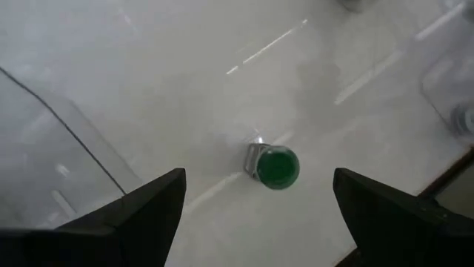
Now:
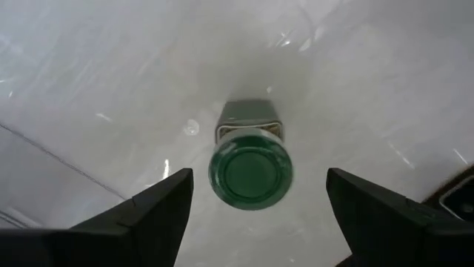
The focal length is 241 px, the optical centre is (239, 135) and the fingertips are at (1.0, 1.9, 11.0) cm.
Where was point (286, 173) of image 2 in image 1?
[296, 166]
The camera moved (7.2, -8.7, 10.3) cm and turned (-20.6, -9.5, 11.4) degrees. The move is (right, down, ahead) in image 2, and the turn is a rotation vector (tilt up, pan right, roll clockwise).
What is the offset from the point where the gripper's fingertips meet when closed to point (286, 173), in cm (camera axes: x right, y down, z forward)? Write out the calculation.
In image 1: (296, 166)
Lens distortion: small
Without the rotation = (296, 166) rotated by (20.6, 9.5, -11.4) degrees = (339, 60)
Disparity in y = 60 - 173 = -113 px
Pixels from centre = 60 - 135 = -75 px
Depth = (focal length * move down - pixels from centre * move ahead) / disparity = (241 * (-8.7) - (-75) * 10.3) / (-113) = (-2096.7 - (-772.5)) / (-113) = -1324.2 / (-113) = 11.7 cm
Right of the camera = (x - centre x) * depth / focal length = (286 - 239) * 11.7 / 241 = 2.3 cm
Down from the camera = (y - centre y) * depth / focal length = (173 - 135) * 11.7 / 241 = 1.8 cm
Offset = (right, down, depth) - fingertips = (2.3, 1.8, 11.7) - (1.0, 1.9, 11.0) = (1.3, -0.1, 0.7) cm
Is that point where the fingertips would close? maybe
